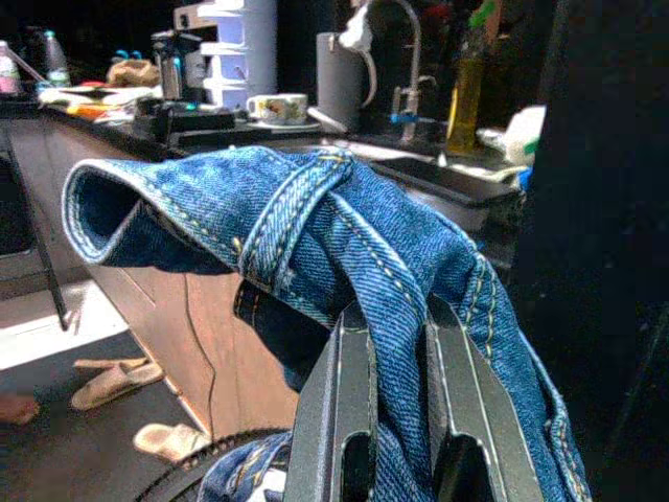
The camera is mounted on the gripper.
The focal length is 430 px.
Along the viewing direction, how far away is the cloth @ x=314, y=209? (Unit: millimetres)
about 102 millimetres
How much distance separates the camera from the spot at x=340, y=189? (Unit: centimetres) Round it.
about 11 centimetres
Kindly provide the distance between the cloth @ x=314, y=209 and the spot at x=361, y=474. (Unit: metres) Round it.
about 0.06 metres
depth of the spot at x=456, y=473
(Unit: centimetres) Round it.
about 7 centimetres
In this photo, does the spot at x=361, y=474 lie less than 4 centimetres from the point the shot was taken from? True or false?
false
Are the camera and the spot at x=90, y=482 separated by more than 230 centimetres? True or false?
false
